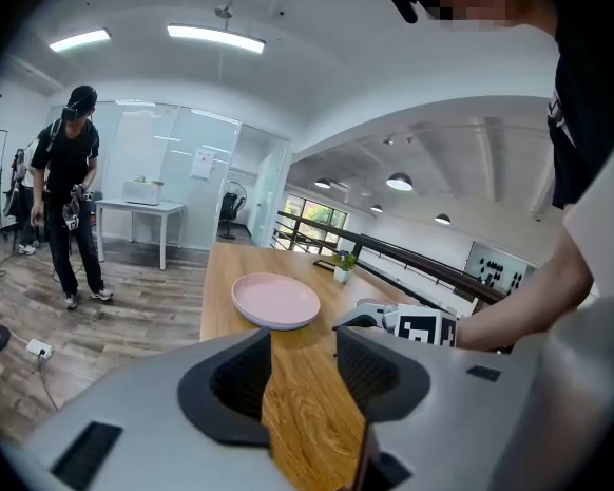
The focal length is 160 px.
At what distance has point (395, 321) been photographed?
0.639 feet

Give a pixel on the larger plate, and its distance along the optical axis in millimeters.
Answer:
(276,300), 450 millimeters

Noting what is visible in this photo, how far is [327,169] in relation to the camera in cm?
562.2

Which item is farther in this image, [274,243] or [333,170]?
[333,170]

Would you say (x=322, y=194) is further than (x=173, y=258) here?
Yes

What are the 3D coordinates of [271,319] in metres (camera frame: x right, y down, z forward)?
(-0.086, 0.182, 0.363)

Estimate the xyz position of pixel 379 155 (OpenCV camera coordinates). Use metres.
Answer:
(1.985, -2.469, 3.884)

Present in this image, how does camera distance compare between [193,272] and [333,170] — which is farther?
[333,170]

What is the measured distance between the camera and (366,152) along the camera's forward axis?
155.04 inches

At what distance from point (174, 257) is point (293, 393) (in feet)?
8.43

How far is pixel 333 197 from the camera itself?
571.3 centimetres

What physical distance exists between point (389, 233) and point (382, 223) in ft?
1.80

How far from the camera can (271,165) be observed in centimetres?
324.9

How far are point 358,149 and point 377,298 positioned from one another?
4.44 meters

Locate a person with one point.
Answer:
(69, 194)

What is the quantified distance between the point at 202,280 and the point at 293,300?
1693 millimetres

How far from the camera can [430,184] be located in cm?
422.4

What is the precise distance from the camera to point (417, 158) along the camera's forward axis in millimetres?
3369

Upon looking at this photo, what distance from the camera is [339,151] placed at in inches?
170.20
